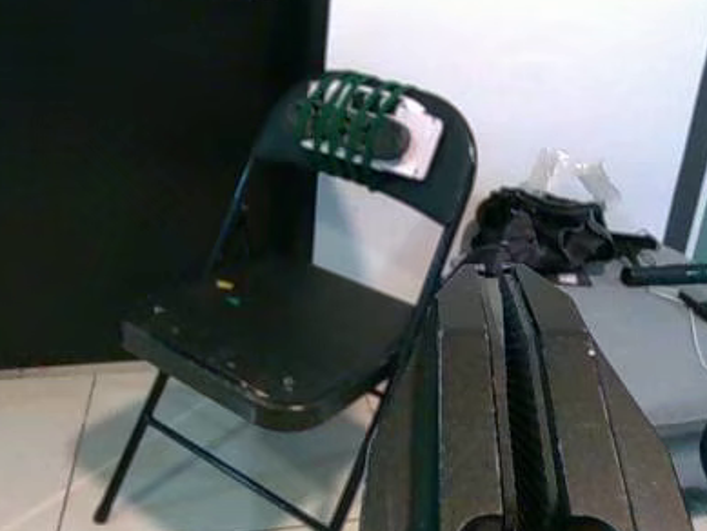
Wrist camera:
### Of the point at (262, 2) and the point at (342, 342), which is a longer way from the camera?
The point at (262, 2).

### Given the point at (384, 159) and the point at (587, 166), return the one farther from the camera.
The point at (587, 166).

### distance the point at (687, 239) and the point at (342, 342)
Measure in m.
0.89 meters.

### what depth is the point at (124, 330) at
Measure in m.
1.06 meters.

### Estimate the distance from the camera to the point at (595, 160). Measure in m.
1.32 meters.

### Is the point at (687, 239) more distant from the camera than 4 meters? Yes or no?
No.

### Now find how far the point at (124, 330) is from the point at (595, 160). Measure in m.
0.86 meters.

